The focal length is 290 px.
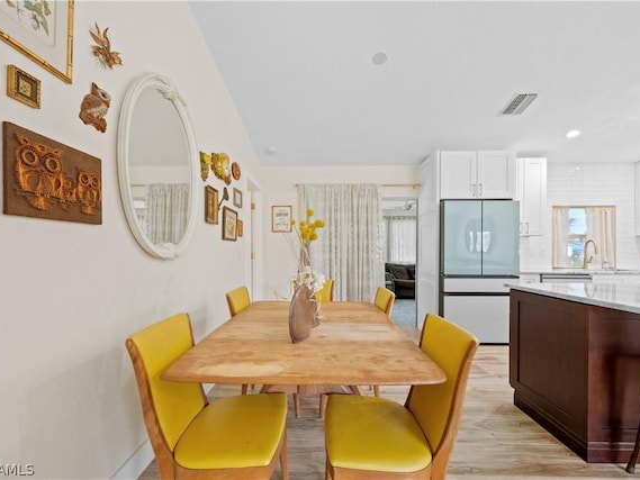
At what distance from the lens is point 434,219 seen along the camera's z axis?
3967mm

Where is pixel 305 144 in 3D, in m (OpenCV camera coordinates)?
(-0.20, -1.28, 3.94)

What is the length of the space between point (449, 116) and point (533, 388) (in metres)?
2.79

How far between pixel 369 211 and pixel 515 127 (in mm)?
2036

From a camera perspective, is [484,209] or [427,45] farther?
[484,209]

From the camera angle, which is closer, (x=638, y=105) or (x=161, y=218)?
(x=161, y=218)

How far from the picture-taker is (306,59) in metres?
2.69

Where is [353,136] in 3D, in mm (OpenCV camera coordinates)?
(430, -1329, 3790)

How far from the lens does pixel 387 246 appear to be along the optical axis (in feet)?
28.6

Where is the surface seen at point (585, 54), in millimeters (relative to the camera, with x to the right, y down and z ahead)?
(2317, -1622, 2623)

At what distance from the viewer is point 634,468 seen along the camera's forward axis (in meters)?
1.64

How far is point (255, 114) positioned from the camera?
11.1ft

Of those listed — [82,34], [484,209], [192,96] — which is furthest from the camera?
[484,209]

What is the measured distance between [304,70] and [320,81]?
20 centimetres

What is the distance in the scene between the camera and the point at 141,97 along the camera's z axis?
1572 millimetres

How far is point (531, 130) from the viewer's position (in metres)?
3.65

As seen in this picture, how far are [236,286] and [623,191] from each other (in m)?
5.76

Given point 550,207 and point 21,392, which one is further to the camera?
point 550,207

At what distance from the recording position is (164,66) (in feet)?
6.02

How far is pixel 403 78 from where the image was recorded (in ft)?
9.56

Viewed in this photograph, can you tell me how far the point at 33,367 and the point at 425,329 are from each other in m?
1.52

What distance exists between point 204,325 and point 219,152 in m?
1.56

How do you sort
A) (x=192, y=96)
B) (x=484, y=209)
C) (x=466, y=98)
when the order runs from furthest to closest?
(x=484, y=209)
(x=466, y=98)
(x=192, y=96)
